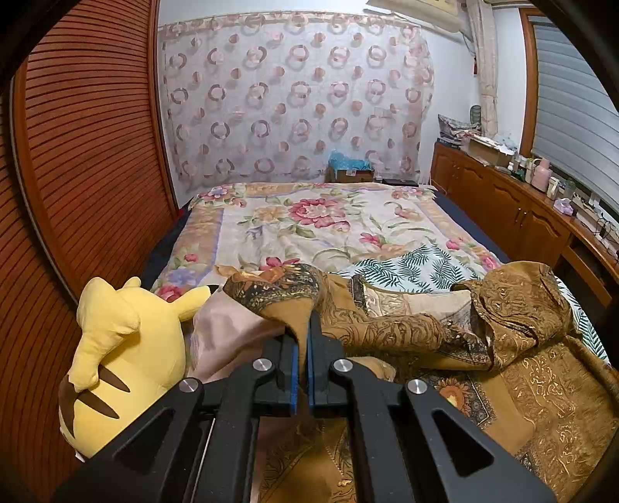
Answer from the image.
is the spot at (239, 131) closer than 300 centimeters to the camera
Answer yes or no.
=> Yes.
